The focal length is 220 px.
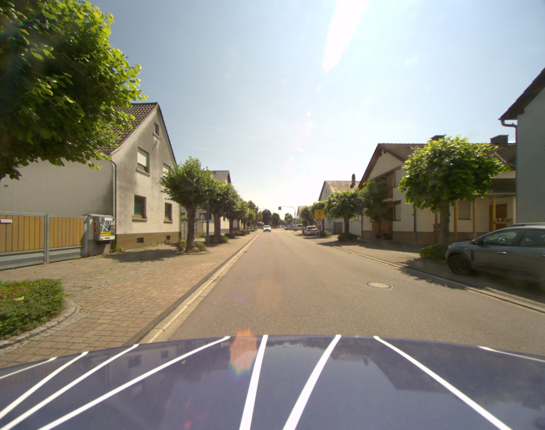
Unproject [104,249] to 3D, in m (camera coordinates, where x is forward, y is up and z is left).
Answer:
(9.59, -1.58, 7.71)

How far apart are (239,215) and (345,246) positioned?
13.2 m

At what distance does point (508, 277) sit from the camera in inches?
208

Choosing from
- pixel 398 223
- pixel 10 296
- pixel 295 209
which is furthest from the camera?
pixel 295 209

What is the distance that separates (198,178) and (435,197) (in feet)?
34.2

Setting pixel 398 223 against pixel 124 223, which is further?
pixel 398 223

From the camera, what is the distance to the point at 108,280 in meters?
6.04

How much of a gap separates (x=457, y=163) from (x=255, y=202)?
5120 cm

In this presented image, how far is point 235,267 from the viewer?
8.75 meters

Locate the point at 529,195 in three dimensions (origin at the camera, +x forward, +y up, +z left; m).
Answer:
(9.11, 0.74, -10.36)

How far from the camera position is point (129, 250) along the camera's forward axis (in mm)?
11313

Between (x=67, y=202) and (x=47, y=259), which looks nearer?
(x=47, y=259)

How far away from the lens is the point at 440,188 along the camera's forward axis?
7979 mm

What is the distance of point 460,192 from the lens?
805 cm

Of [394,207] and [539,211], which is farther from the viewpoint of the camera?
[394,207]

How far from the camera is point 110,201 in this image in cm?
1007

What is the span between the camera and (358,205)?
19.3 meters

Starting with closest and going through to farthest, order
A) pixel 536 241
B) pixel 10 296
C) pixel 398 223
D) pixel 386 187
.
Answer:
pixel 10 296
pixel 536 241
pixel 398 223
pixel 386 187

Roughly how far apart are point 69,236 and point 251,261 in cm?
722

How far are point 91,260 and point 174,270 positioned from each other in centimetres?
422

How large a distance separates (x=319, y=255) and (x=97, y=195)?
11.8 meters

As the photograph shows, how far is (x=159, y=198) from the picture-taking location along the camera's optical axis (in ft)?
47.9

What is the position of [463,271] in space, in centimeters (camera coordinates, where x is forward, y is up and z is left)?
(656, -171, -571)
